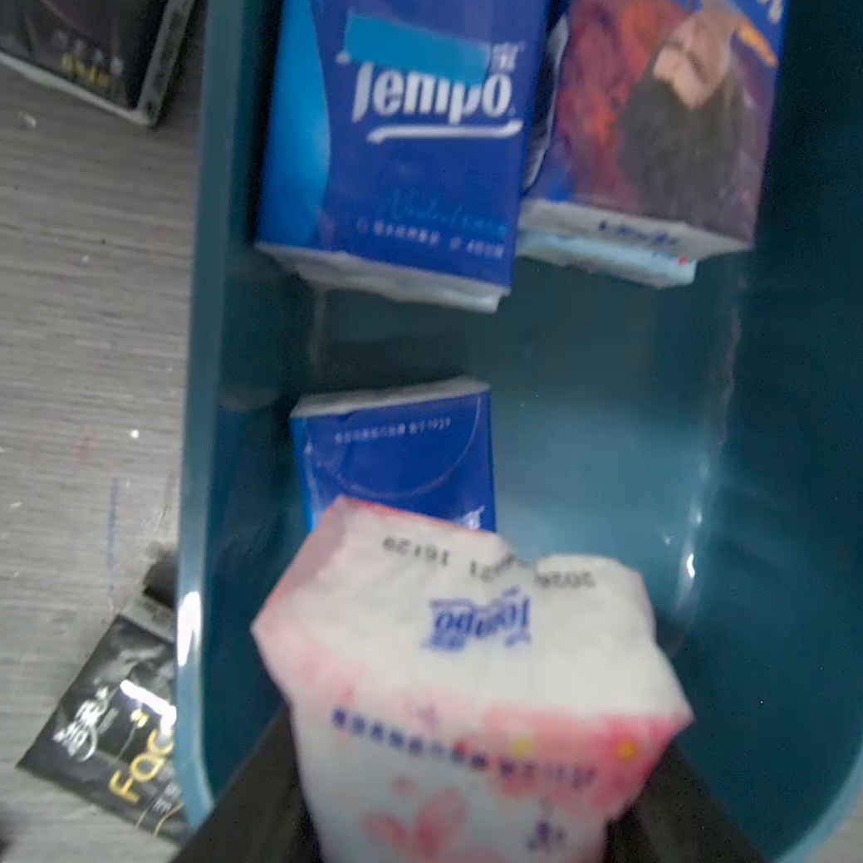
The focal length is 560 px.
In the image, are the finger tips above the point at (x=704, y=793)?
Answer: Yes.
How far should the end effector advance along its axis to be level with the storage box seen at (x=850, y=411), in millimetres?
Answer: The storage box seen at (x=850, y=411): 57 millimetres.
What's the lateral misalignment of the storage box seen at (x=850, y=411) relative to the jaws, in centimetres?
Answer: Maybe 9.9 centimetres to the right.
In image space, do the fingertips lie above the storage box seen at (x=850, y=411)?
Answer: No.
